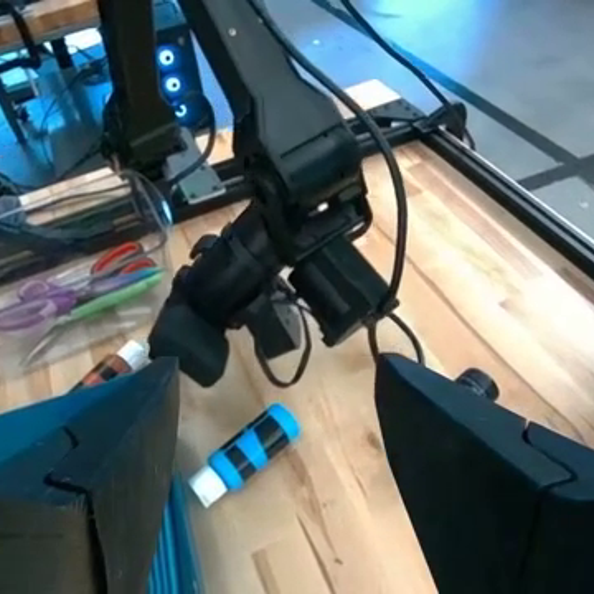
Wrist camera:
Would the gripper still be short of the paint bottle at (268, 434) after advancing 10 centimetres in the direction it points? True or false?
True

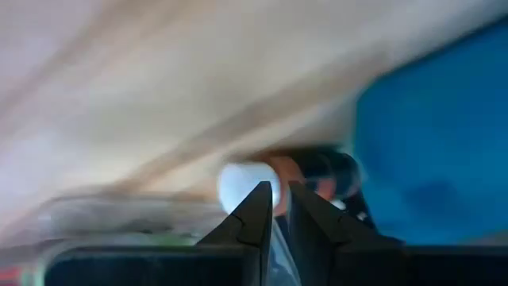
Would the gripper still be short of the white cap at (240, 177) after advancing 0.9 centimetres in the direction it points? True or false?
True

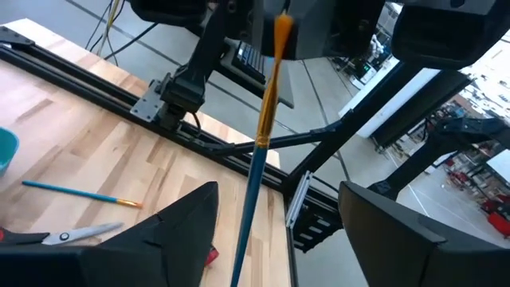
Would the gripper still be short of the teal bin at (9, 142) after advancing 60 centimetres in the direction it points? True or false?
False

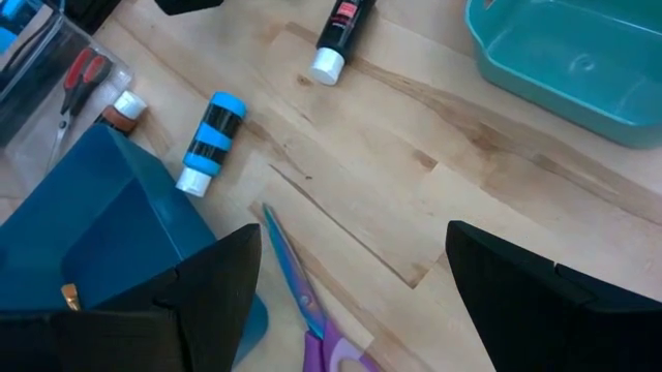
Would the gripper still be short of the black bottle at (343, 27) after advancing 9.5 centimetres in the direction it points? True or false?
True

